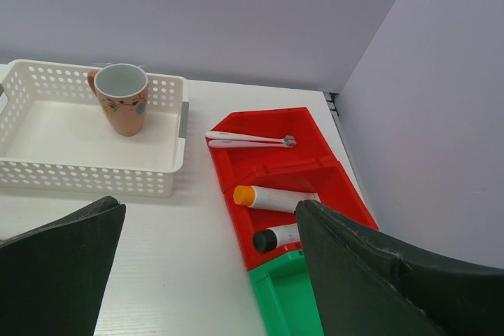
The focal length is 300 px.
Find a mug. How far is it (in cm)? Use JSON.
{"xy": [118, 83], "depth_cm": 48.6}
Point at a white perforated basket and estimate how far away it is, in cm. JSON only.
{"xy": [52, 147], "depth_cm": 49.9}
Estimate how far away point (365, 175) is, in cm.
60.9
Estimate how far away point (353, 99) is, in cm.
66.5
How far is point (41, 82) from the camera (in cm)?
52.7
